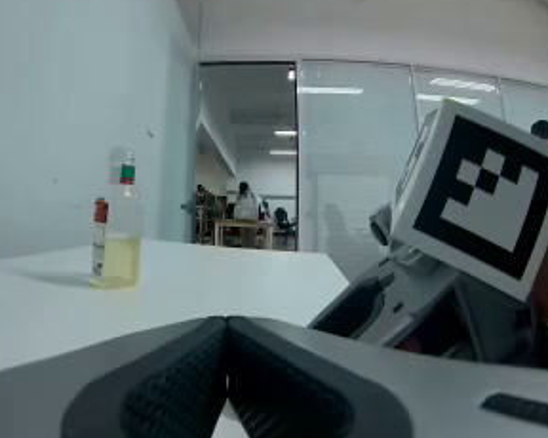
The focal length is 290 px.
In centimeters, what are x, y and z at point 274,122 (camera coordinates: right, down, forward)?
(2.6, -99.3, 287.6)

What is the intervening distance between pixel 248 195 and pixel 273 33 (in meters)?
1.567

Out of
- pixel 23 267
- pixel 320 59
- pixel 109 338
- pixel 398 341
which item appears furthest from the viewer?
pixel 320 59

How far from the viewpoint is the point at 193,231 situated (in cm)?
225.2

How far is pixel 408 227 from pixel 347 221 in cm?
235.2

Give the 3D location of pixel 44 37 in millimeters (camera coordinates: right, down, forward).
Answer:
(-602, -479, 521)

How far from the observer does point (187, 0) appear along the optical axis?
2.062 meters

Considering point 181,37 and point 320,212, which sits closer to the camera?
point 181,37

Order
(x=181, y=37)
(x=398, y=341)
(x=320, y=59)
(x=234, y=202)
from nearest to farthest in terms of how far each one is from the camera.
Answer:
(x=398, y=341) → (x=181, y=37) → (x=320, y=59) → (x=234, y=202)

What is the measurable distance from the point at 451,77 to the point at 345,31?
1.105m

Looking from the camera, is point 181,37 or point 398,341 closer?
point 398,341

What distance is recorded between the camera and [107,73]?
0.878m

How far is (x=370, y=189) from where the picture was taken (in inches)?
94.06

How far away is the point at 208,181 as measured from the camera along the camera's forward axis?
298.3cm

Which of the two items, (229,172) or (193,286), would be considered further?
(229,172)

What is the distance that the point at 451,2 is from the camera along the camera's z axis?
7.416 ft

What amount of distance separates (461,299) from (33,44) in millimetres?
909

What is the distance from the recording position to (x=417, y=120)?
93.33 inches

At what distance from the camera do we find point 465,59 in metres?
2.340

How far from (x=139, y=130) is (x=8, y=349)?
1.271m

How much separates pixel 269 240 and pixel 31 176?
7.550ft

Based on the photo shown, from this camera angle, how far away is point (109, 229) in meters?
0.340

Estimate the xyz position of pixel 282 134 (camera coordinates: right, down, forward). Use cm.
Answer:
(10.1, -87.0, 288.9)
